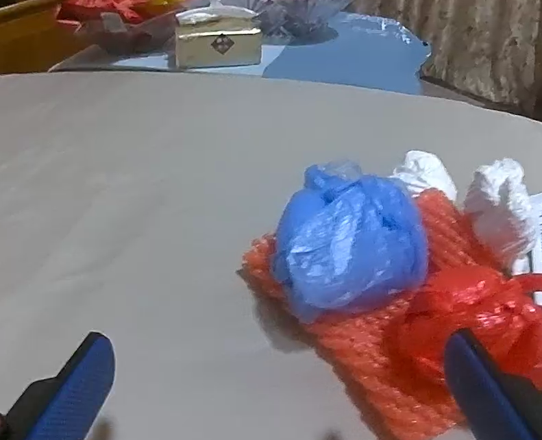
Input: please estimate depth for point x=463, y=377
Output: It's about 9.5 cm away.
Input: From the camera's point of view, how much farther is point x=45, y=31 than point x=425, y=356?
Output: Around 81.7 cm deeper.
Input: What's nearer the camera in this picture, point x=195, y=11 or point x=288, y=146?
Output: Closer: point x=288, y=146
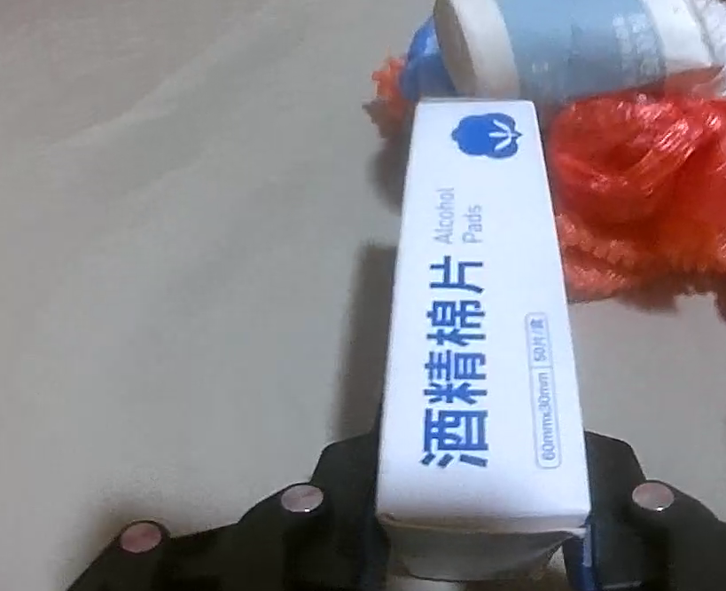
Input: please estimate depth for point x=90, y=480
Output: It's about 13.6 cm away.
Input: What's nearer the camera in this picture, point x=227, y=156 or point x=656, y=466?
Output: Closer: point x=656, y=466
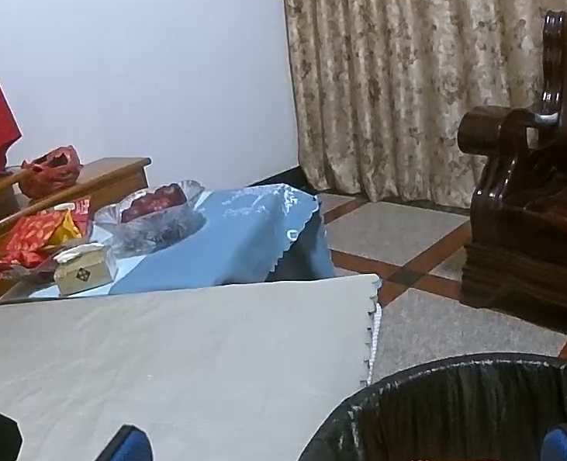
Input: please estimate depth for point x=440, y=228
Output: It's about 209.1 cm away.
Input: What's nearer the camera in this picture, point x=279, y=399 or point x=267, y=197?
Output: Closer: point x=279, y=399
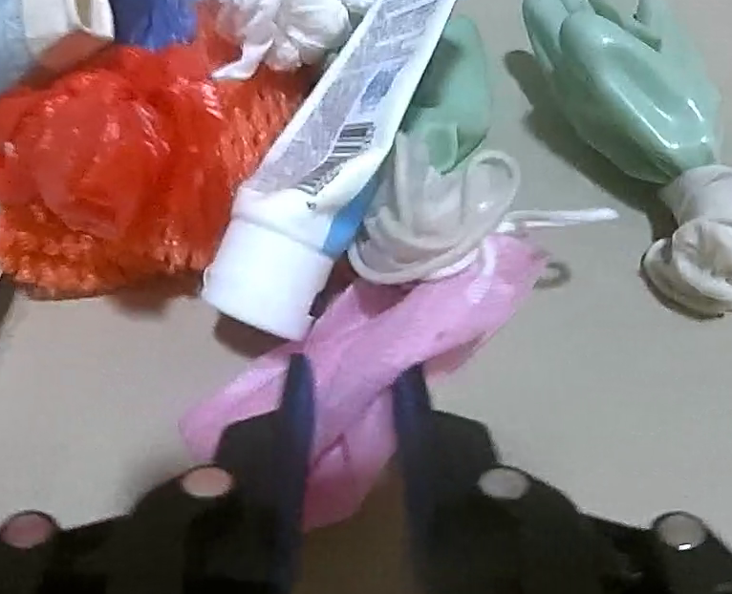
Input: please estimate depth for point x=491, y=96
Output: It's about 19.6 cm away.
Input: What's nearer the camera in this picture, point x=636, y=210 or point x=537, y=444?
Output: Closer: point x=537, y=444
